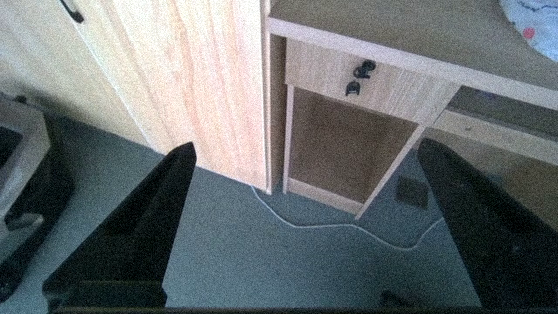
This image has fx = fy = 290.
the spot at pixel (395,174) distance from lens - 1109 millimetres.
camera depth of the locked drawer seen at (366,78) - 483 millimetres.
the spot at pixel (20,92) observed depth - 979 millimetres.
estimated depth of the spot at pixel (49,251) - 941 millimetres.
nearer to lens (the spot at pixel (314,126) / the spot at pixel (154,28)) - The spot at pixel (154,28).
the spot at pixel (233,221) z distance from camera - 1001 millimetres.
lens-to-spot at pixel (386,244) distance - 975 millimetres.
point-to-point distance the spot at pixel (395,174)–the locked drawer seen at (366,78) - 718 millimetres.
